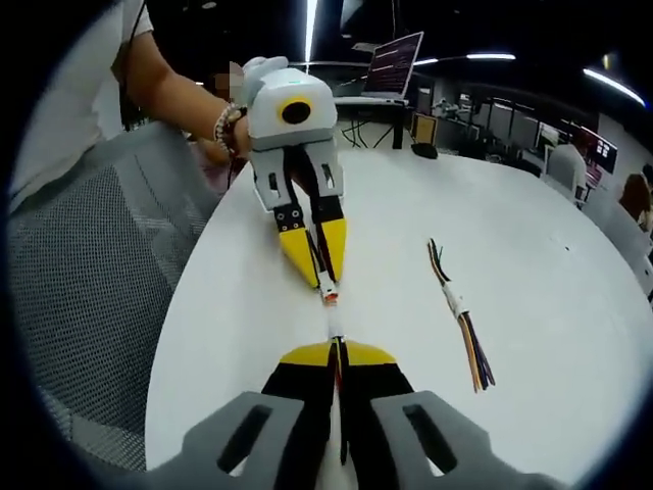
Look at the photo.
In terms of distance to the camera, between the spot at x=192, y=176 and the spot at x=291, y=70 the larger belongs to the spot at x=192, y=176.
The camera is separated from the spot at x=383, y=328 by 15.3 centimetres.
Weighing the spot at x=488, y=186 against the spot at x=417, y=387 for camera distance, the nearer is the spot at x=417, y=387.
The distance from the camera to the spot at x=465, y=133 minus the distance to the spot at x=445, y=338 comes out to 353.4 centimetres.
